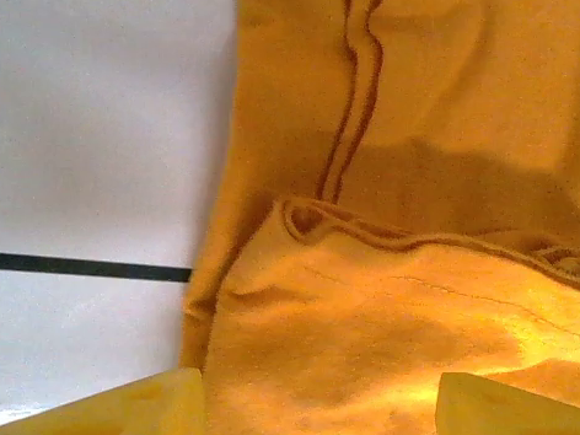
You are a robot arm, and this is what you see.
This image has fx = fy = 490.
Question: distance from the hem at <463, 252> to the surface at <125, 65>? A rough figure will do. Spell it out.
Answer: Ninety-two millimetres.

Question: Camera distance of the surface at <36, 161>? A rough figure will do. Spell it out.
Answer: One hundred nine millimetres.

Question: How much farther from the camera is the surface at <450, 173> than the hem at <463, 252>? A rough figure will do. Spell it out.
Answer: Twenty-six millimetres.

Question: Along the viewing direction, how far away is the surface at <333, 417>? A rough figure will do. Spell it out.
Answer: One hundred forty-four millimetres.

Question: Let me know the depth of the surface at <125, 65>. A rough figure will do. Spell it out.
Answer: One hundred eleven millimetres.

